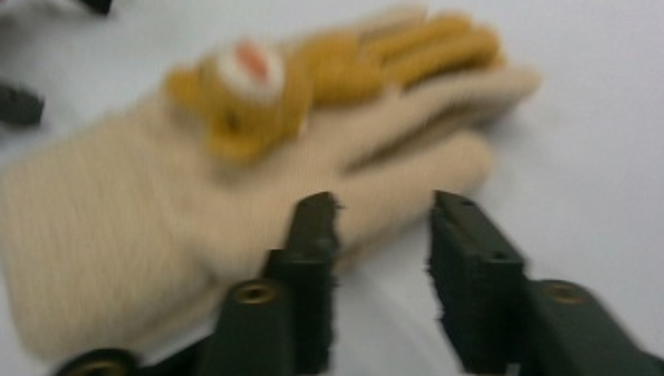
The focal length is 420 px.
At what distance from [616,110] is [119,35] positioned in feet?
0.886

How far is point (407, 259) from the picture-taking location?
0.155m

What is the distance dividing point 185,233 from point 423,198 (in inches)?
3.43

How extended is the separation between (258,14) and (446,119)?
137 millimetres

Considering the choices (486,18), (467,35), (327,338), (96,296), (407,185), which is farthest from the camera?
(486,18)

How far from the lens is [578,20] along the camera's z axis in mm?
224

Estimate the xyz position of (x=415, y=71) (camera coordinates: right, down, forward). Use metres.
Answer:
(0.038, -0.052, 0.189)

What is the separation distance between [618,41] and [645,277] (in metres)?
0.133

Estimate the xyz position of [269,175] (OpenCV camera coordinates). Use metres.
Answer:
(-0.024, -0.005, 0.164)

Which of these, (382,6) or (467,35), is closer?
(467,35)

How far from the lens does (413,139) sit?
18.1cm

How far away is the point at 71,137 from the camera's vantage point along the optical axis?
19.8 centimetres

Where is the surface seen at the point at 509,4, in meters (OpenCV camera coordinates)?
(0.100, -0.103, 0.234)

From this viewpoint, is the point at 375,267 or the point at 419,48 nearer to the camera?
the point at 375,267

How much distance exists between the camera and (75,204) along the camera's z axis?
171 mm

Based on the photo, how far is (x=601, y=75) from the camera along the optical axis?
198mm

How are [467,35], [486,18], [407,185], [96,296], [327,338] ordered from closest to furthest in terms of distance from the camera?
[327,338] < [96,296] < [407,185] < [467,35] < [486,18]

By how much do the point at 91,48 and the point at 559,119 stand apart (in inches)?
10.10

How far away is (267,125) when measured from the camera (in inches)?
6.53

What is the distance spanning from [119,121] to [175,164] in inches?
1.73

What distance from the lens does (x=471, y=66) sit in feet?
0.653

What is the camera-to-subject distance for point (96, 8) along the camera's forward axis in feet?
0.870

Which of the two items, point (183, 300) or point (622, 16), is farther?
point (622, 16)
